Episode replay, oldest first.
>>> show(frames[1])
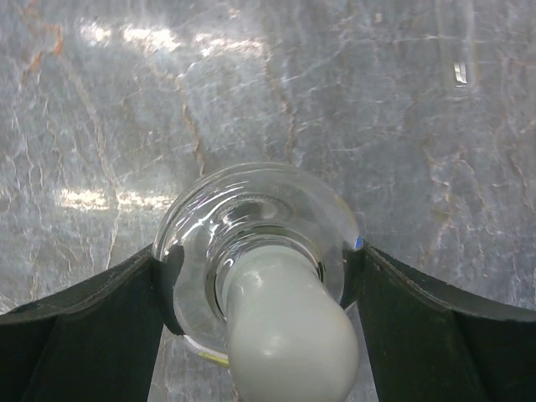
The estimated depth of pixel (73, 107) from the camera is 16 cm.
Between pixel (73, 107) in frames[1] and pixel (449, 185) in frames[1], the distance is 20 cm.
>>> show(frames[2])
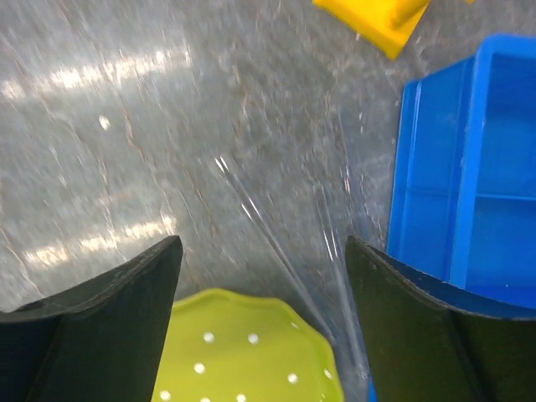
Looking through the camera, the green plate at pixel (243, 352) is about 26 cm away.
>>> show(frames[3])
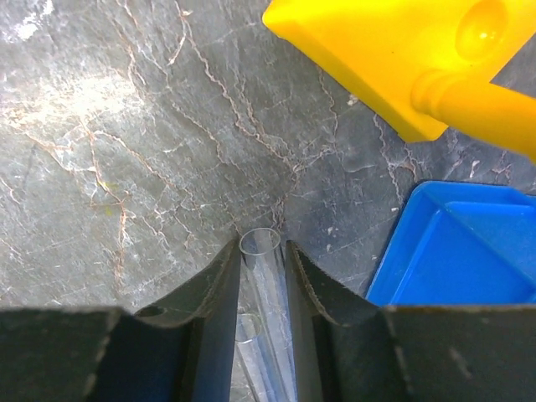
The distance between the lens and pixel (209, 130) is 12 cm.
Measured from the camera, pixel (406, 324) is 3 cm away.
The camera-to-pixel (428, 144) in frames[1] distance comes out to 18 cm.
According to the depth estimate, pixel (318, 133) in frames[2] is 26 cm from the camera.
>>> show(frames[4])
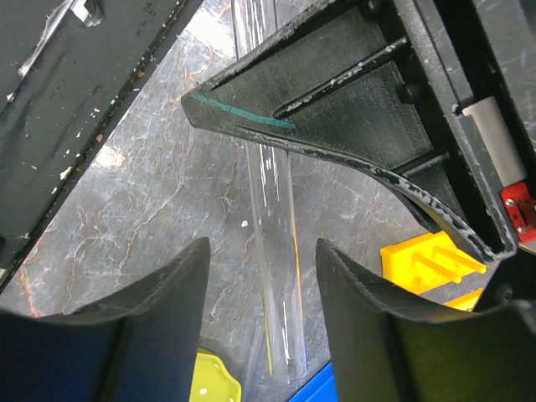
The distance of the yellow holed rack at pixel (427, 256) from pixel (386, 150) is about 35 cm.
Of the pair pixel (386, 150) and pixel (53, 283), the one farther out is pixel (53, 283).
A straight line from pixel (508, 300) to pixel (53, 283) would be 34 cm long.
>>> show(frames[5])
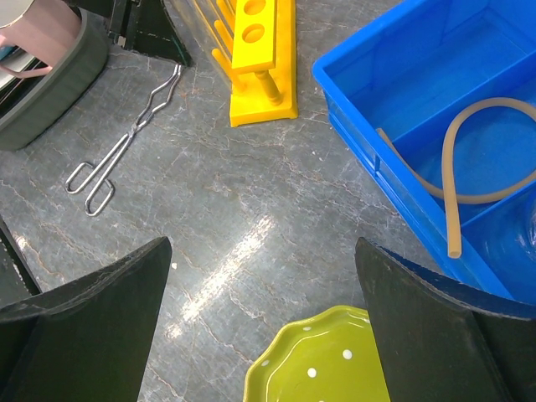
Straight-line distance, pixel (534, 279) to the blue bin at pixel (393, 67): 22 cm.
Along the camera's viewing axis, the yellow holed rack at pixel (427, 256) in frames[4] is 41 cm out.
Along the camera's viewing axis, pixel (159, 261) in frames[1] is 12 cm out.
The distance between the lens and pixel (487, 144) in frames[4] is 10 cm.
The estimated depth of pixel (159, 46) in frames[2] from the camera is 23 cm.
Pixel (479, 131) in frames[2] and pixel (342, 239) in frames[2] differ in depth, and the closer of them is pixel (479, 131) in frames[2].
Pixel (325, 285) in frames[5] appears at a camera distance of 31 cm.
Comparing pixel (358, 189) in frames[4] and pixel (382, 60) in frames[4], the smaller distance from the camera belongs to pixel (382, 60) in frames[4].
